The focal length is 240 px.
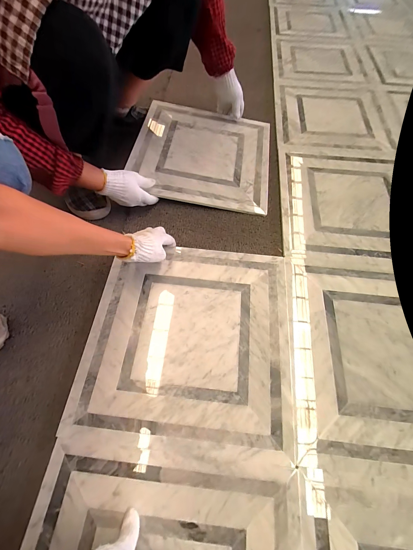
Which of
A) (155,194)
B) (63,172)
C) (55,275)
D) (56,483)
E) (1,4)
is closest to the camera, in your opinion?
(1,4)

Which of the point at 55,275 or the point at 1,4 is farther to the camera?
the point at 55,275

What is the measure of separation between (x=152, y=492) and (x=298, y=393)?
0.286 m

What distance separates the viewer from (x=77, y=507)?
35.9 centimetres

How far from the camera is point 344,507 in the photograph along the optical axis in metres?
0.365

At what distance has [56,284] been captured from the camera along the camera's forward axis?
1.781 feet

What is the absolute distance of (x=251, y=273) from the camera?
0.550 m

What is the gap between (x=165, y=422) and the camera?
41.3cm

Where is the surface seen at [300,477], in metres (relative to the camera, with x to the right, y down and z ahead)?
(0.149, 0.322, 0.379)

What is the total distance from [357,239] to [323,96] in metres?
0.682

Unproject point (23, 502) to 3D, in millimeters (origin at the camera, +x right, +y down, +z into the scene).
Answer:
(-280, 348, 365)

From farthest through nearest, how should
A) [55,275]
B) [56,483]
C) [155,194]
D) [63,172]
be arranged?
1. [155,194]
2. [55,275]
3. [63,172]
4. [56,483]

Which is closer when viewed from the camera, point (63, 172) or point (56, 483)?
point (56, 483)

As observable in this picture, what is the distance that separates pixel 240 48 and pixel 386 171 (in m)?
0.754

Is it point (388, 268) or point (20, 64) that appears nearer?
point (20, 64)

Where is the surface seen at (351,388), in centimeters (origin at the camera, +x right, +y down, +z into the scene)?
(26.7, 20.9, 43.8)

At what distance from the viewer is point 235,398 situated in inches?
16.95

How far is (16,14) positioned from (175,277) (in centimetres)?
44.9

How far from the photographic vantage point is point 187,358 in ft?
1.505

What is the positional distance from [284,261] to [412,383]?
33.2 cm

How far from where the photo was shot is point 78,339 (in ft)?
1.587

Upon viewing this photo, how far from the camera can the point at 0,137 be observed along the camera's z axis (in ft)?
0.946

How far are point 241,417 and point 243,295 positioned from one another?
23.3 cm
